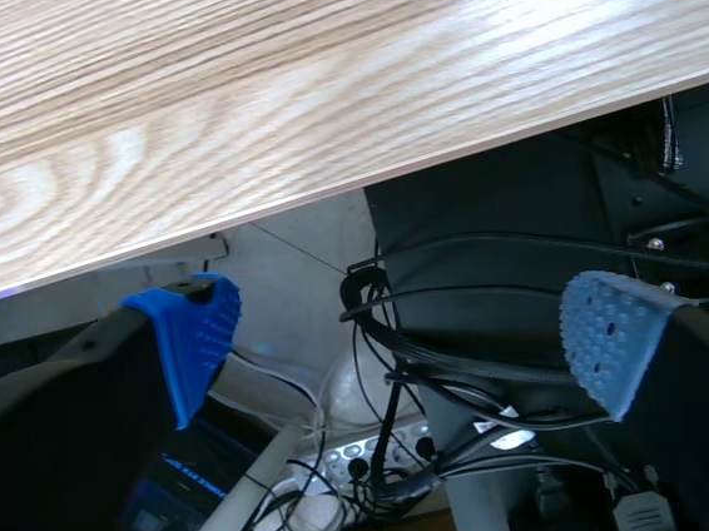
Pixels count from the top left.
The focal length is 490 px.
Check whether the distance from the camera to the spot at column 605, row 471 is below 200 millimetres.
no
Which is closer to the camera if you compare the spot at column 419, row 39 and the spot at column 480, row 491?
the spot at column 419, row 39
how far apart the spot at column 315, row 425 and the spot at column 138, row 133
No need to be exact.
roughly 771 millimetres
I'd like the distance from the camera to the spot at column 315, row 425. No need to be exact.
roughly 849 millimetres
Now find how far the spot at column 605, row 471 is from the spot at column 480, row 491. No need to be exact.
roughly 97 millimetres
